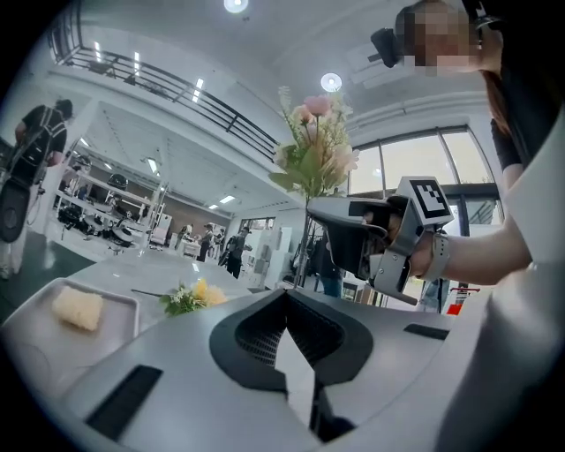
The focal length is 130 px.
Along the camera's viewing axis, the surface at (242, 169) is 242 cm out.
Along the camera's viewing axis, the single yellow flower seen at (198, 294) is 28 cm out.
Along the camera's viewing axis, the surface at (375, 132) is 265 cm out.
Along the camera's viewing axis, the surface at (267, 105) is 290 cm out.
Along the camera's viewing axis, the surface at (169, 143) is 189 cm out.
Along the camera's viewing axis, the surface at (200, 151) is 204 cm out.
In camera coordinates, the surface at (327, 119) has a depth of 16 cm.
